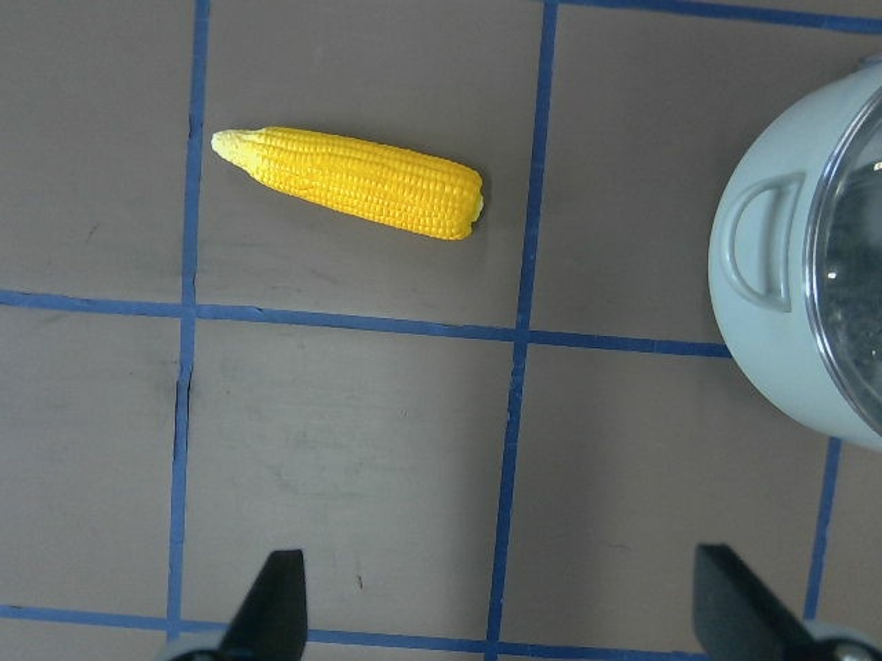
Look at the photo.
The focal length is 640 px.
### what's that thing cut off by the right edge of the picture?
a whitish pot with a clear lid

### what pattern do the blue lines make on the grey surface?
the blue lines cross each other to make a grid of squares.

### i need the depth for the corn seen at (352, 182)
405 millimeters

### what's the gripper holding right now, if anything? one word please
nothing

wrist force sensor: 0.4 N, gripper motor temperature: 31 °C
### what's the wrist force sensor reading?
the wrist force sensor reads 0.4 N.

